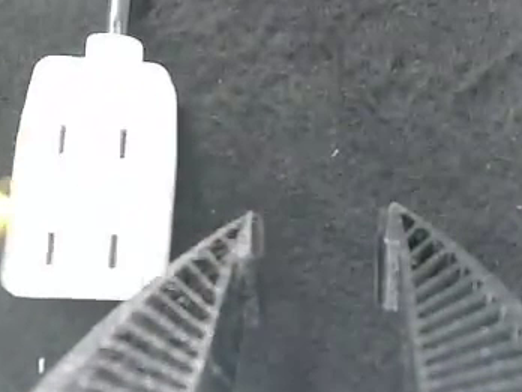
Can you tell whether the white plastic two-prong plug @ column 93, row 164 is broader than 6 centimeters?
No.
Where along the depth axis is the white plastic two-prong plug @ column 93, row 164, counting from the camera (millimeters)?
137 millimeters.
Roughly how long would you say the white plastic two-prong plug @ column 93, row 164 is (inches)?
2.2 inches.
